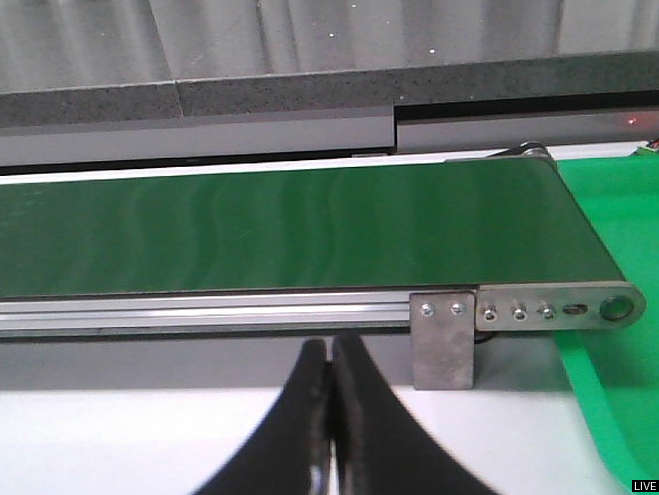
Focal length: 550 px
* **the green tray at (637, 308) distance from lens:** 27.2 cm
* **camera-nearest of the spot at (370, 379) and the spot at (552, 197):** the spot at (370, 379)
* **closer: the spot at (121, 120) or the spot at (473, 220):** the spot at (473, 220)
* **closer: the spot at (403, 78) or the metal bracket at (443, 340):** the metal bracket at (443, 340)
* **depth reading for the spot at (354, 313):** 29.7 cm
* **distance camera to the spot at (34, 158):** 61.7 cm
